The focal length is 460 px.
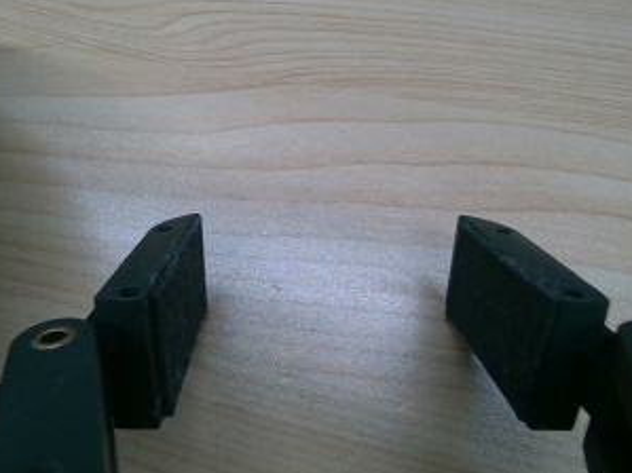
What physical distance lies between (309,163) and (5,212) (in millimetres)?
83

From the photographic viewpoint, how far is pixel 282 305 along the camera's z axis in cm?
10.8

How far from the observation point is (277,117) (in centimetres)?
13.6

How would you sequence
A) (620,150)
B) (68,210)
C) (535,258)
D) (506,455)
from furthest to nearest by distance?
(620,150), (68,210), (506,455), (535,258)

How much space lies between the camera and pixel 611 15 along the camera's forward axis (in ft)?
0.553

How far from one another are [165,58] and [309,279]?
0.090 meters

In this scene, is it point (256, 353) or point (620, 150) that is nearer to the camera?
point (256, 353)

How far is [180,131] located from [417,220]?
7.2 centimetres

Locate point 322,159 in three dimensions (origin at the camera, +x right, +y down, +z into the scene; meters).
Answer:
(0.002, -0.022, 0.130)

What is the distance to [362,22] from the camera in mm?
159

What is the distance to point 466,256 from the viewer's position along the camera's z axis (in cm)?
8.7

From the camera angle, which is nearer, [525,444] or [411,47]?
[525,444]

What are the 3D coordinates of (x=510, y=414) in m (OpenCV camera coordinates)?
(0.042, 0.038, 0.101)

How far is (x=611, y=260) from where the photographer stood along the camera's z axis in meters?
0.120

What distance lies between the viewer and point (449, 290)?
103mm

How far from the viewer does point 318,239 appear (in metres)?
0.117

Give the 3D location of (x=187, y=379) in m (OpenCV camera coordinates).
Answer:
(-0.028, 0.031, 0.099)

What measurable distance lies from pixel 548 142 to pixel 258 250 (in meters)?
0.091

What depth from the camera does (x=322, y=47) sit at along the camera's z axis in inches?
5.99

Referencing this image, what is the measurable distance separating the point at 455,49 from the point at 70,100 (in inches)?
4.94

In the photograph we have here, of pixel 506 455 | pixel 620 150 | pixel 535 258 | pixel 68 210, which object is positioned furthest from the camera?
pixel 620 150

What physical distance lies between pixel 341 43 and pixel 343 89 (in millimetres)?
22

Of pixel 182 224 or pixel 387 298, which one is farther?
pixel 387 298
